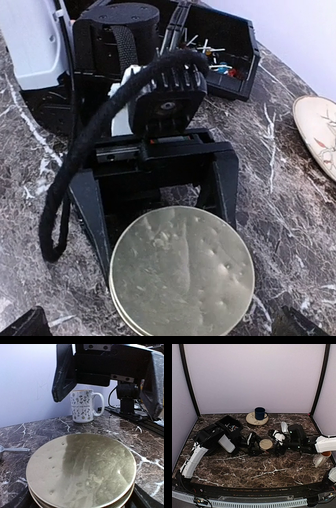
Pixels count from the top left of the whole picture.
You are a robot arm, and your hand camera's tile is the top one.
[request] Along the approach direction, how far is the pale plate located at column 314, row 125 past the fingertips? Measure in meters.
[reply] about 0.32 meters
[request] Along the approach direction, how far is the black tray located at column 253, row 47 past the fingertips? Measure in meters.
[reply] about 0.32 meters
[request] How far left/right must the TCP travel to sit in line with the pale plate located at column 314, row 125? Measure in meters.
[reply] 0.24 meters to the right
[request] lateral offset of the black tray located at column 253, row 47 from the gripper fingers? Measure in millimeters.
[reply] 128 millimeters to the right
